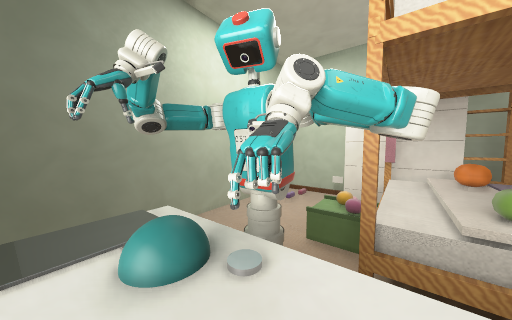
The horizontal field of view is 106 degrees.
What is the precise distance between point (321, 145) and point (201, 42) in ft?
8.70

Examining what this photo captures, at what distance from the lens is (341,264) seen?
1.48 meters

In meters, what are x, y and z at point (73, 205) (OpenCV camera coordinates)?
(-1.484, 0.370, 1.572)

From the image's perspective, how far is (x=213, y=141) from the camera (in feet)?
8.88

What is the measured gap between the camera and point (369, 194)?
40.87 inches

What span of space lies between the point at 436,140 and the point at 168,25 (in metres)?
3.29

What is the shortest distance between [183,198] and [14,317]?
232.7 cm

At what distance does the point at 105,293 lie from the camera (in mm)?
196

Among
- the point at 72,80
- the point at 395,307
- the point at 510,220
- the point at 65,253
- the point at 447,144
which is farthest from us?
the point at 447,144

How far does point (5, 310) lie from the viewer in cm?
17.6

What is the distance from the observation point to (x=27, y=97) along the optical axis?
1356mm

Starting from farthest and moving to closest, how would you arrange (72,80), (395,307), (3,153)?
1. (72,80)
2. (3,153)
3. (395,307)

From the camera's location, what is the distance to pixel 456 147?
212.4 centimetres

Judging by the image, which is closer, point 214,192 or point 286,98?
point 286,98

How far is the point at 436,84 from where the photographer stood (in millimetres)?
1823

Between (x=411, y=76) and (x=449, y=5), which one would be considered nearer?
(x=449, y=5)

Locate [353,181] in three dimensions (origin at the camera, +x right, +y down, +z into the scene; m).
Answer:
(1.397, 0.308, 2.770)

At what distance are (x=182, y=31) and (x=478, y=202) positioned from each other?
3.08 metres

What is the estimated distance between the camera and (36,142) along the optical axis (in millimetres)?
1398

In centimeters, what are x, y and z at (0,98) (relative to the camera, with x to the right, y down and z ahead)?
(-167.3, -40.3, 126.5)

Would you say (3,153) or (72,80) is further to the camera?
(72,80)

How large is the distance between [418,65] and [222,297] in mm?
1880

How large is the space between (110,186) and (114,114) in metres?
0.66
